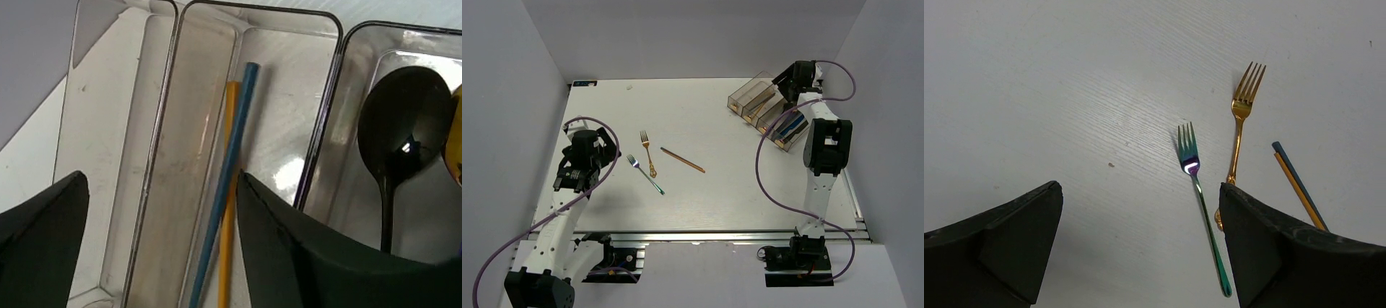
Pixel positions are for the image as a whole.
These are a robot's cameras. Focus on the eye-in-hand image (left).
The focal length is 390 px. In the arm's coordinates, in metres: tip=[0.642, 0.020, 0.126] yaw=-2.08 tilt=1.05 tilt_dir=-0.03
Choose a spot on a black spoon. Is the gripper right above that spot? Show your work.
Black spoon: at (404, 132)
Where the gripper would land: (274, 167)
Gap right in the picture ≈ 0.068 m
Gap up in the picture ≈ 0.020 m
Picture right, in the arm's axes = (cos(yaw), sin(yaw)) = (cos(-2.08), sin(-2.08)) = (-0.487, -0.873)
Picture up, in the arm's axes = (-sin(yaw), cos(yaw)) = (0.873, -0.487)
Move = gap right × picture right + gap up × picture up = 0.068 × (-0.487, -0.873) + 0.020 × (0.873, -0.487) = (-0.016, -0.069) m
Goal = tip + move = (0.642, 0.020) + (-0.016, -0.069) = (0.626, -0.049) m
Length of the move = √((-0.016)² + (-0.069)²) = 0.071 m
Lined up (within 0.02 m)? 0.071 ≥ 0.02, so no
